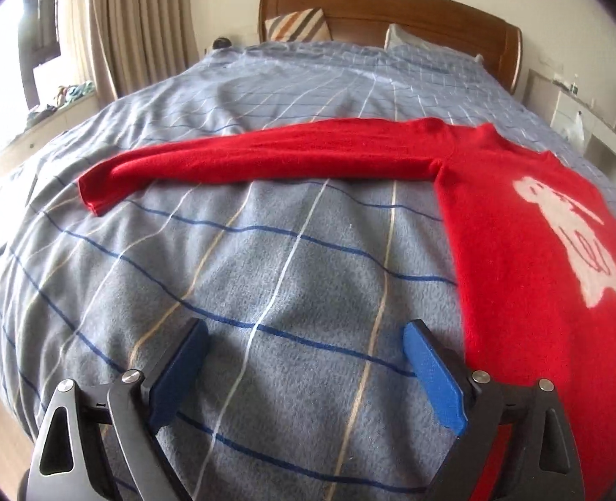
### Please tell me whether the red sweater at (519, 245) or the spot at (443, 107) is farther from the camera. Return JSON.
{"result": "spot at (443, 107)"}

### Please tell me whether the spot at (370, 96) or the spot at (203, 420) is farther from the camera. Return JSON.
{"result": "spot at (370, 96)"}

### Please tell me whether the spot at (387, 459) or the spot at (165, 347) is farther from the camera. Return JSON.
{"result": "spot at (165, 347)"}

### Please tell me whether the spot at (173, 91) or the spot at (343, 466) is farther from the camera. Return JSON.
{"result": "spot at (173, 91)"}

